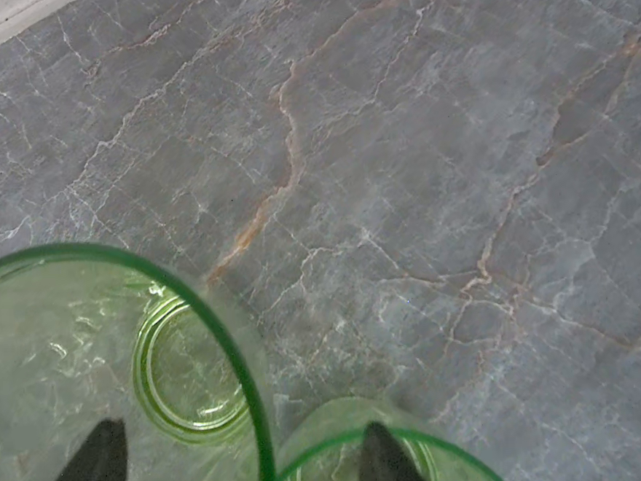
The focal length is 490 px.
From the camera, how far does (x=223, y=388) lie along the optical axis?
9.06 inches

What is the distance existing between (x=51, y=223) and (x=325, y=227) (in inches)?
5.42

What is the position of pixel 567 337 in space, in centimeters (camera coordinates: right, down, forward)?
(10.2, 3.6, 23.8)

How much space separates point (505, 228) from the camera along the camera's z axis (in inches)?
9.45

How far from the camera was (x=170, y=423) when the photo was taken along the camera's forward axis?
0.749 ft

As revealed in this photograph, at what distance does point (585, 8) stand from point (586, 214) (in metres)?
0.094

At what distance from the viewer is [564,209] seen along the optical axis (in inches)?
9.52

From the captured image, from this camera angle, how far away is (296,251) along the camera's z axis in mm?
236

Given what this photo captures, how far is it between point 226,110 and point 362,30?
7.9cm

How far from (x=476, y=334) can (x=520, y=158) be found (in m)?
0.078

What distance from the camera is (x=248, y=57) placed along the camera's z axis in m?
0.241

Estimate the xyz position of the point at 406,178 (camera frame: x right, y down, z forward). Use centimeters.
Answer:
(3.8, -2.9, 24.0)

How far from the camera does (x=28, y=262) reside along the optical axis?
0.310ft

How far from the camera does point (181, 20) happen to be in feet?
0.791

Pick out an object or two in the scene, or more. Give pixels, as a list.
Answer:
- tall green glass [25, 409]
